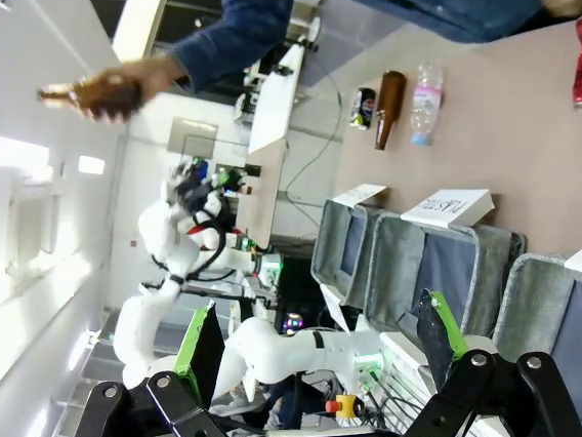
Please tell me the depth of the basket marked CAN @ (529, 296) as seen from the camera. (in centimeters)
37.7 centimetres
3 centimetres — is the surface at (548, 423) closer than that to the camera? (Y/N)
N
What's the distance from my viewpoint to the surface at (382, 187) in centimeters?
83.6 centimetres
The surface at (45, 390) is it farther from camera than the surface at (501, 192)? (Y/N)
Y
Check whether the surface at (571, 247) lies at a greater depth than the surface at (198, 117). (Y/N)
N
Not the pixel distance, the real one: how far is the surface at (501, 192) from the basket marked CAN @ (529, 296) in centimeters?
20.0 centimetres
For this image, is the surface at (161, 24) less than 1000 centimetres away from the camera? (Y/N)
Y
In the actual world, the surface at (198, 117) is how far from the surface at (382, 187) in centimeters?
493.7 centimetres
